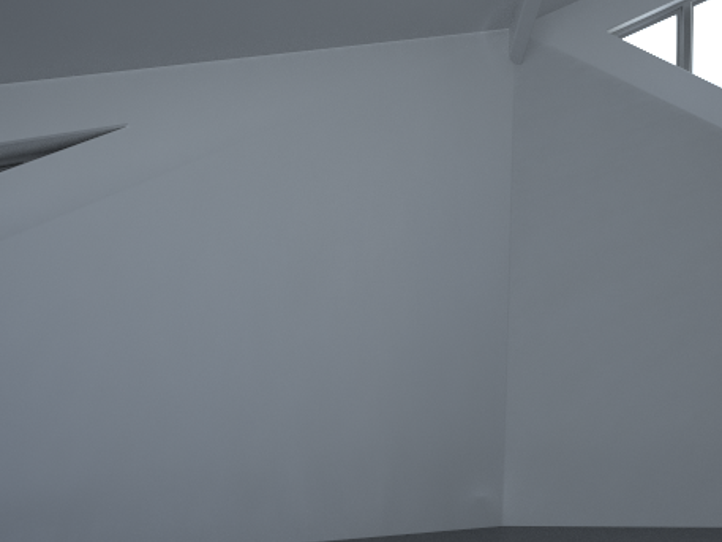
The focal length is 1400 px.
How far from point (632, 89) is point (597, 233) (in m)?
1.90

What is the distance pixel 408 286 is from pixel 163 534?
4120 millimetres

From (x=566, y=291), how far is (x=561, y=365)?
90 centimetres

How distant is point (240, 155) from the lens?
13308 mm

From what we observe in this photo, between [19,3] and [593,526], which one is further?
[593,526]

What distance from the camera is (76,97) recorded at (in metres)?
12.1

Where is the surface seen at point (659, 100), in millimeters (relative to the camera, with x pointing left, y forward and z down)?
(-3750, 17296, -2147)

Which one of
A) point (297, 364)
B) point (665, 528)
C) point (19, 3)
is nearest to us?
point (19, 3)

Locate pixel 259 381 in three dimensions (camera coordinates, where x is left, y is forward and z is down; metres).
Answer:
(0.93, 13.41, 1.03)

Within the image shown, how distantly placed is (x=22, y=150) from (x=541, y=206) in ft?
23.0

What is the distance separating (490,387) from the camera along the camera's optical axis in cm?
1640

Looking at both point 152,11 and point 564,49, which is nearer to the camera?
point 152,11

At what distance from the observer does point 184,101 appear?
1294 cm

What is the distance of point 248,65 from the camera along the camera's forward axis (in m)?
13.7

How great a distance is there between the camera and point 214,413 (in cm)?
1294

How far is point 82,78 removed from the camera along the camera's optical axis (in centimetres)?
1222

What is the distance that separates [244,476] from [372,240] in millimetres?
2948

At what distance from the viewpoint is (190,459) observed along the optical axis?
12.7 m

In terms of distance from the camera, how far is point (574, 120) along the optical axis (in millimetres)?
17106

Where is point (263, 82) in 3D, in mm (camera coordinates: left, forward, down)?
(940, 13730, -1828)

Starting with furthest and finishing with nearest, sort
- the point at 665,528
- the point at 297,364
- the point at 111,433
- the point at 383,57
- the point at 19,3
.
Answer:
the point at 665,528 > the point at 383,57 > the point at 297,364 > the point at 111,433 > the point at 19,3

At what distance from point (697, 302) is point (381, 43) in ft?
17.2

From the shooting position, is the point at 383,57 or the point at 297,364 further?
the point at 383,57
